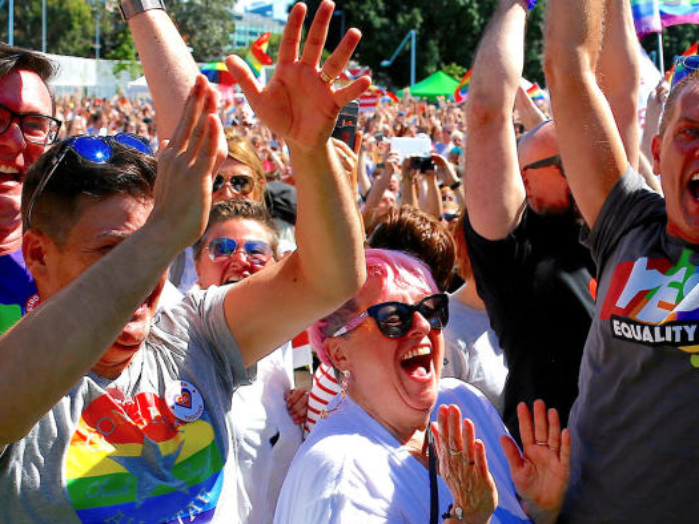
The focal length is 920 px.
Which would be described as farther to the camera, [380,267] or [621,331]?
[380,267]

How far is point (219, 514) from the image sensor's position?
69.0 inches

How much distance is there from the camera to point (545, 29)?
216cm

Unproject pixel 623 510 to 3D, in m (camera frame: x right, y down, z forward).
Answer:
(0.56, 0.51, 1.87)

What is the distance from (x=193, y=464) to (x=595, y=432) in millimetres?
844

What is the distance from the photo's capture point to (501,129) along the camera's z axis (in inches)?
97.2

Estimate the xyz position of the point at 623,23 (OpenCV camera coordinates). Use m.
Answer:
(0.90, -0.79, 2.94)

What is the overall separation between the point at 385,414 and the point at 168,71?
0.99 metres

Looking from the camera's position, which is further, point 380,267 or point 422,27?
point 422,27

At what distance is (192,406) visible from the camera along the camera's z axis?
1766 millimetres

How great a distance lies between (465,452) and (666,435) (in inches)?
16.3

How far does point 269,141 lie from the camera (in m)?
14.4

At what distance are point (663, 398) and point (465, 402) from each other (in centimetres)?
57

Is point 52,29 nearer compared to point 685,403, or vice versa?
point 685,403

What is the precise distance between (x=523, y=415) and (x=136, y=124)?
1872 cm

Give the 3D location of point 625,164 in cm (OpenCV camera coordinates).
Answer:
(66, -23, 214)

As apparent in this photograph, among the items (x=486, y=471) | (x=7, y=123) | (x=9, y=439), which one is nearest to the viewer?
(x=9, y=439)

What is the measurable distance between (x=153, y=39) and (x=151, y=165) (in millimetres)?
720

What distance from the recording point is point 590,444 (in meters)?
1.98

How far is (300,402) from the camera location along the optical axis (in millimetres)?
2874

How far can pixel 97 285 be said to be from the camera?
1385mm

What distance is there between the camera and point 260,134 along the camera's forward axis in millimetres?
15067

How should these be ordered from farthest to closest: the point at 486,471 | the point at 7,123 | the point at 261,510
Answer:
the point at 261,510 → the point at 7,123 → the point at 486,471
